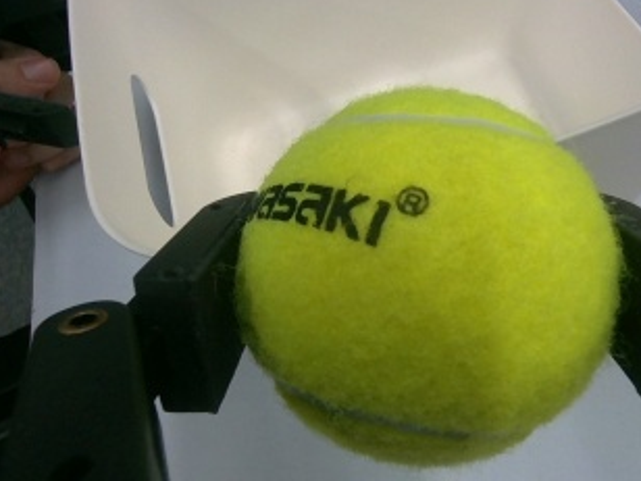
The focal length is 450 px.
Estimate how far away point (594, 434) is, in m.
0.235
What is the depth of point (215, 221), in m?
0.089
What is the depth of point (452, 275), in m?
0.066
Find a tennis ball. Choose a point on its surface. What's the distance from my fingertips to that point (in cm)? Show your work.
Where the fingertips would meet: pixel (418, 257), depth ≈ 11.2 cm
Tennis ball: pixel (429, 257), depth ≈ 6.7 cm
Ahead = object depth - fingertip depth = 6.7 - 11.2 = -4.5 cm
Right of the fingertips ≈ -0.2 cm
Down from the fingertips ≈ -0.3 cm
Distance = √(ahead² + right² + down²) = √((-4.5)² + (-0.2)² + (-0.3)²) = 4.5 cm
